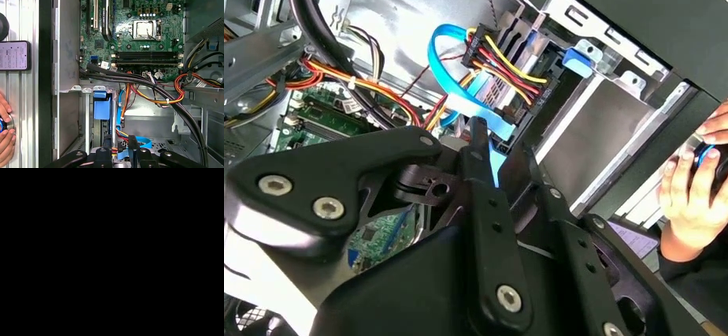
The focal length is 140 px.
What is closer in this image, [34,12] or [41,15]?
[41,15]

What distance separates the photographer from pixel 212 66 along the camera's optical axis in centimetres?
32.3

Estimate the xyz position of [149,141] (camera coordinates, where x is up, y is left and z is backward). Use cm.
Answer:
(-8.7, -5.9, -21.5)

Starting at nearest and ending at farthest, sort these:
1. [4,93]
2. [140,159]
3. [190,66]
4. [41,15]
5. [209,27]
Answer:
1. [140,159]
2. [41,15]
3. [209,27]
4. [190,66]
5. [4,93]

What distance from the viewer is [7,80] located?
0.383 meters

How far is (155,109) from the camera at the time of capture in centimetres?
34.5

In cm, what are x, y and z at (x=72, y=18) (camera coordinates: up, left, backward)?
(14.7, 8.8, -30.2)

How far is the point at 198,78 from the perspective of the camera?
284mm

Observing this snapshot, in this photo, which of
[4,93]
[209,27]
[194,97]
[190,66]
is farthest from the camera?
[4,93]

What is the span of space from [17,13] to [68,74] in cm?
26.1

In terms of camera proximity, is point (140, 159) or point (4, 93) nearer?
point (140, 159)

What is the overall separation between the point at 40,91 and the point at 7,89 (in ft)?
0.910

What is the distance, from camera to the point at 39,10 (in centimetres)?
18.6

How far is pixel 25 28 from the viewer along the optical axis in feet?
1.228

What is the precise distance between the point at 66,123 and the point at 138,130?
0.585 ft

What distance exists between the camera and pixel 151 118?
346 mm

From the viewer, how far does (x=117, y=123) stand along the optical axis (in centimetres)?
26.5

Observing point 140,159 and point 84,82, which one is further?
point 84,82

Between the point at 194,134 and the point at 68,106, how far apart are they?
23.5 cm

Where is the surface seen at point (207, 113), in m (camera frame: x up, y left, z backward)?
(-0.045, -0.154, -0.222)

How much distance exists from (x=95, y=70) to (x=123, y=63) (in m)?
0.064

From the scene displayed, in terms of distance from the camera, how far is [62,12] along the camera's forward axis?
25.5cm

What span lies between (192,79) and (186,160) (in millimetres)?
253
